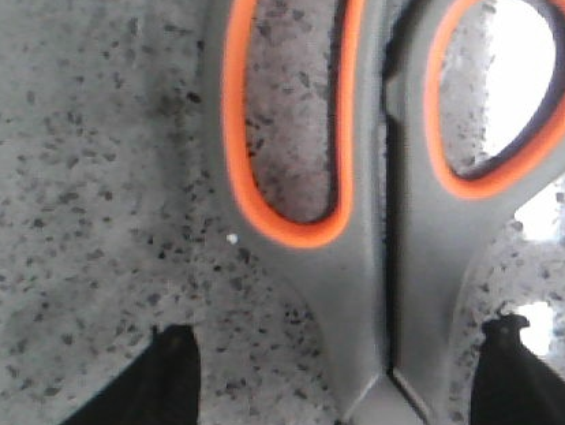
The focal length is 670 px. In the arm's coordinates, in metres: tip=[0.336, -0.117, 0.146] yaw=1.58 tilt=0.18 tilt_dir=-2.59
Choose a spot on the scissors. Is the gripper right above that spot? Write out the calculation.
Scissors: pixel (385, 305)
Where the gripper would land: (346, 320)
Gap right in the picture ≈ 0.008 m
Gap up in the picture ≈ 0.004 m
Picture right, in the arm's axes = (cos(yaw), sin(yaw)) = (cos(1.58), sin(1.58)) = (-0.009, 1.000)
Picture up, in the arm's axes = (-sin(yaw), cos(yaw)) = (-1.000, -0.009)
Move = gap right × picture right + gap up × picture up = 0.008 × (-0.009, 1.000) + 0.004 × (-1.000, -0.009) = (-0.004, 0.008) m
Goal = tip + move = (0.336, -0.117) + (-0.004, 0.008) = (0.332, -0.109) m
Distance to move = √((-0.004)² + 0.008²) = 0.009 m
Lined up (within 0.02 m)? 0.009 < 0.02, so yes
